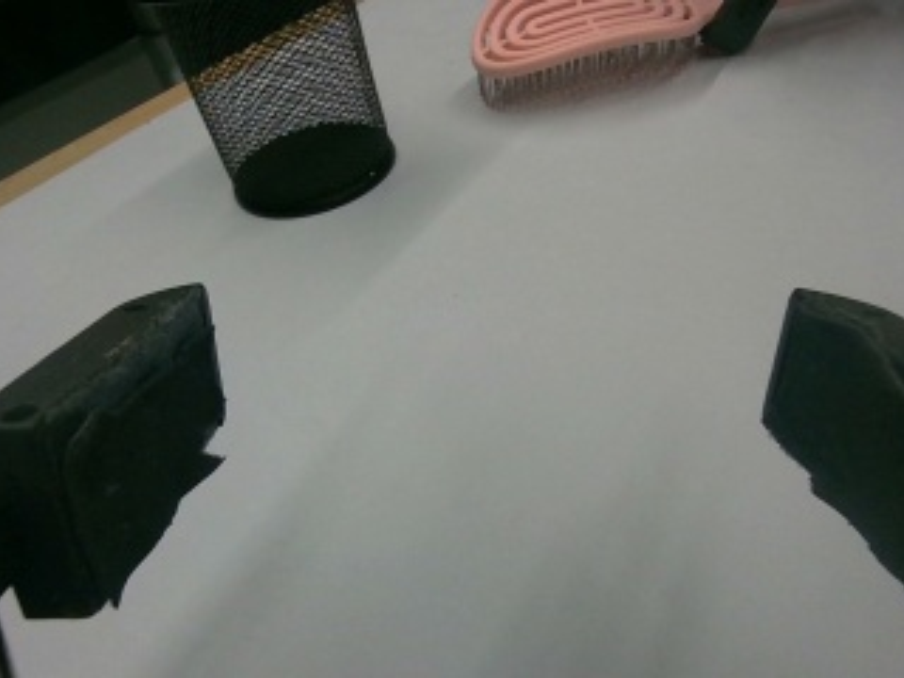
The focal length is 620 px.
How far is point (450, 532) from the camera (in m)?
0.157
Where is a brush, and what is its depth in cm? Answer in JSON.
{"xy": [586, 43], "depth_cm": 29.9}
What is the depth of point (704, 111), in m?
0.292
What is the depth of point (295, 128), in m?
0.261
